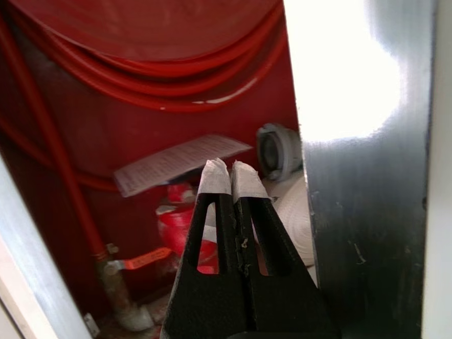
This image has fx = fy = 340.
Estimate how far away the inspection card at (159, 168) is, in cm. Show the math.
Actual size ~ 19.8 cm
Edges: (117, 186), (233, 139)
Apparent size = sqrt((233 - 117)**2 + (186 - 139)**2) = 125 px
Depth = focal length * actual size / apparent size = 340 * 19.8 / 125 = 53.9 cm
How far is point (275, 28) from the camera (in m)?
0.51
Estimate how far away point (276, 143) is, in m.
0.59
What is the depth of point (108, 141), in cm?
56.2
